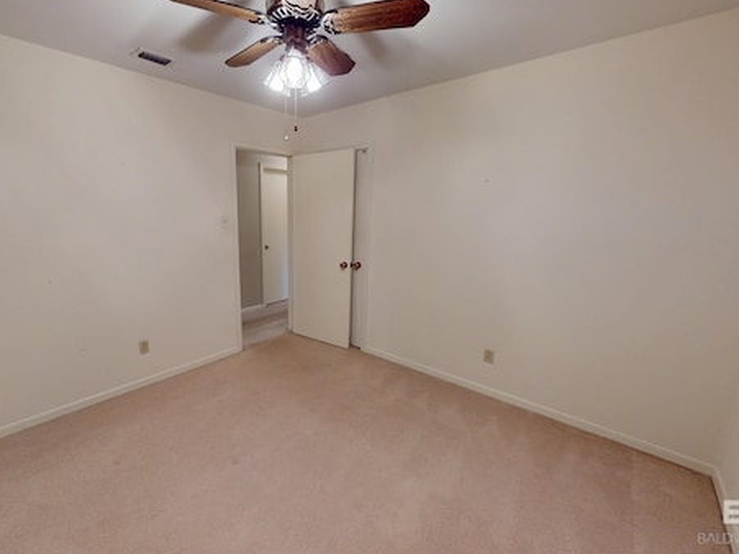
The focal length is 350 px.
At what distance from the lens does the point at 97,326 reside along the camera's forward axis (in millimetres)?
2187

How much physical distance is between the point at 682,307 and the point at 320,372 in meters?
2.34

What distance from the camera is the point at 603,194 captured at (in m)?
2.36

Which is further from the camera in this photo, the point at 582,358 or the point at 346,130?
the point at 346,130

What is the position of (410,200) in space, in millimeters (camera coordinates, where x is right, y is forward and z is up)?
(287, 3069, 643)

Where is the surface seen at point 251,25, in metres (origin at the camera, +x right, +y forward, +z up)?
(-0.65, 1.77, 1.34)

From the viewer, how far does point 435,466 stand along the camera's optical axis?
2.06 m

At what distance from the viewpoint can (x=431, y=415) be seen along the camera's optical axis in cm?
256

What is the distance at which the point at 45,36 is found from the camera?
166cm

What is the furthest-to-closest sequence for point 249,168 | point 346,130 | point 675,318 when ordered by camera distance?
1. point 249,168
2. point 346,130
3. point 675,318

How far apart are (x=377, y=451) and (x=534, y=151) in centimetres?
215

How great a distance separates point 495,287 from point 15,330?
10.6 ft

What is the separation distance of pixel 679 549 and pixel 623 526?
0.59 ft

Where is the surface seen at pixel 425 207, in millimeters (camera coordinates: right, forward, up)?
(398, 3009, 572)

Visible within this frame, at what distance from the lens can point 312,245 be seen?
144 inches

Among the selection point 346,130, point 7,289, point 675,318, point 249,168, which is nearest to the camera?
point 7,289

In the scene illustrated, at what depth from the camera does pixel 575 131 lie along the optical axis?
2396 millimetres

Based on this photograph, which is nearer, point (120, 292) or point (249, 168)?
point (120, 292)

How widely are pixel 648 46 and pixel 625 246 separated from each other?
106cm

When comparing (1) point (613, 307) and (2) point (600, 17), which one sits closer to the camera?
(2) point (600, 17)

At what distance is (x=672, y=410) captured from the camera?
2328 millimetres

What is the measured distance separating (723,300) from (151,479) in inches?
122

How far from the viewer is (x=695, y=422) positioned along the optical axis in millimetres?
2289
